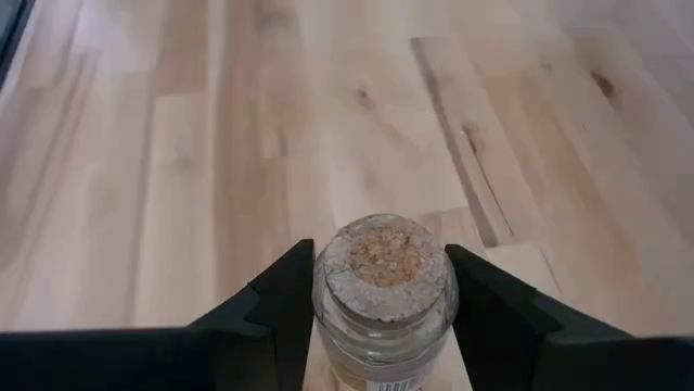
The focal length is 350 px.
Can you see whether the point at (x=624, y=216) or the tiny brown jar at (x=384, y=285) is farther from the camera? The farther one is the point at (x=624, y=216).
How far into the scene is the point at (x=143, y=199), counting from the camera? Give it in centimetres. Close to 25.3cm.
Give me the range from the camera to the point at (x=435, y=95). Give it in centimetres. Approximately 27.9cm.
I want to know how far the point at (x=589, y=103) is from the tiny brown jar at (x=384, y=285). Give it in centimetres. roughly 27.1cm
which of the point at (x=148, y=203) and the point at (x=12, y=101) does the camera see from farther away The point at (x=12, y=101) is the farther one.
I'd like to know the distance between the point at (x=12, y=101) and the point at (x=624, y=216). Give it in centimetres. Around 48.9cm.
